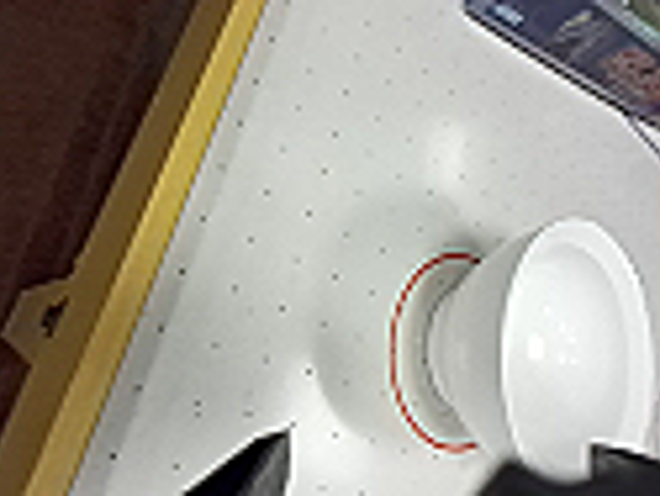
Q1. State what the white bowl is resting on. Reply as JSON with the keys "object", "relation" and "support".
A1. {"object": "white bowl", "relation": "on", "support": "white surface with small dark dots"}

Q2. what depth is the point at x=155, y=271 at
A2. 19.0 centimeters

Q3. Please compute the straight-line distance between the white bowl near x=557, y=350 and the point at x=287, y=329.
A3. 18.3 centimeters

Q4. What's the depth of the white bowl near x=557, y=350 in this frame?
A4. 30.5 centimeters

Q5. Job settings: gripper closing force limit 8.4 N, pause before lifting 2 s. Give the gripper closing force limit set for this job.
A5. 8.4 N

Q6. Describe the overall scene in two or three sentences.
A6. A white bowl sits on a white surface dotted with small dark marks, tilted in the camera's view, with a curved red line beside its base. A yellow-gold edge runs diagonally along the left side, with a dark brown area beyond it. Black gripper parts show at the bottom, and a dark, printed-looking object is partly visible in the top right corner.

